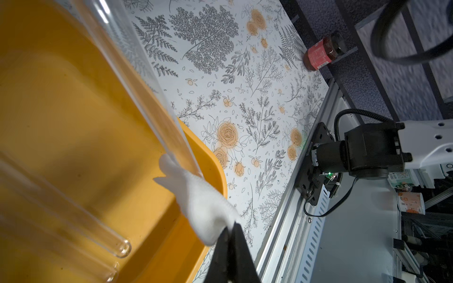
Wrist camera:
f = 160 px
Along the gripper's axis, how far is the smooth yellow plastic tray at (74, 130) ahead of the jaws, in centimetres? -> 8.1 centimetres
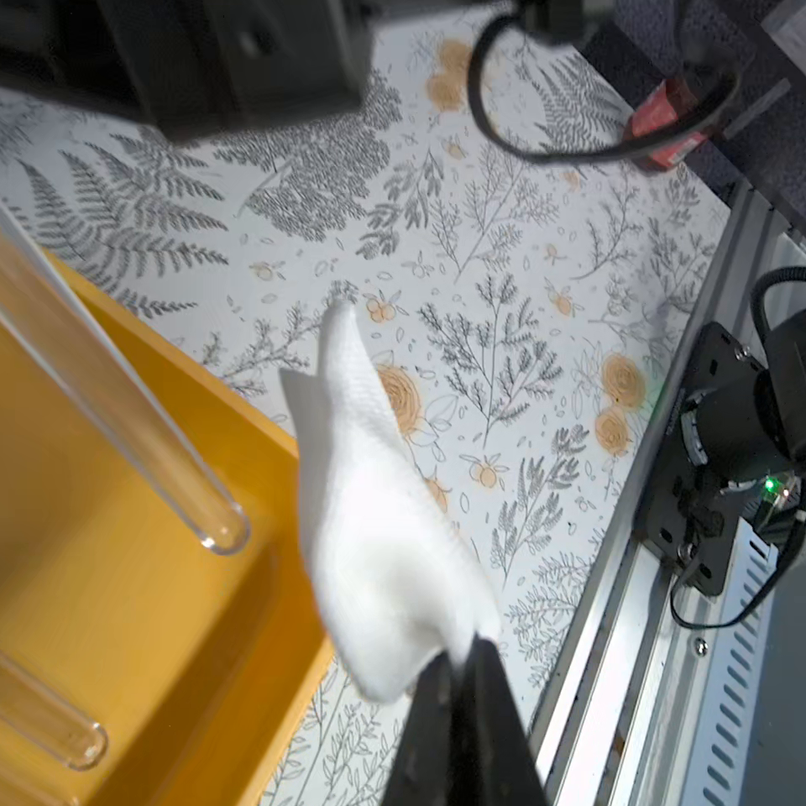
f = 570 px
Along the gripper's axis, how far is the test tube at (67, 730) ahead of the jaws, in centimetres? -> 6.1 centimetres
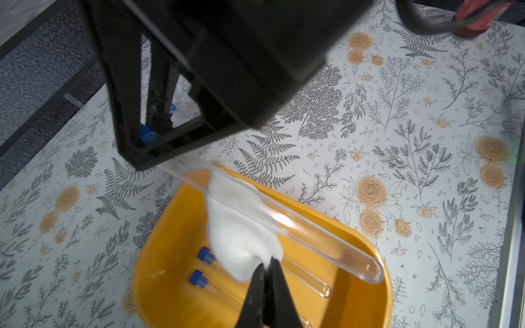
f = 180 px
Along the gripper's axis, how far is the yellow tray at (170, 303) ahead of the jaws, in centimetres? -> 5.6 centimetres
